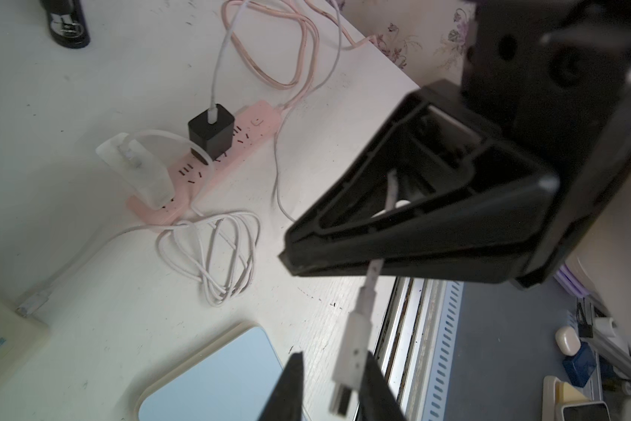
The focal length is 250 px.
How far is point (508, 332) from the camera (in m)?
0.50
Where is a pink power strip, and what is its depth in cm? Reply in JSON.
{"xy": [259, 120], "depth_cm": 36.8}
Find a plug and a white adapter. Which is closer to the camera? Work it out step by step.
Plug: pixel (211, 136), depth ≈ 28.0 cm
White adapter: pixel (132, 161), depth ≈ 23.4 cm
Compare the depths: 23.4 < 28.0
Closer to the camera: white adapter
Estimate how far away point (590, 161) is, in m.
0.06
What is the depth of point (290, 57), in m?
0.47
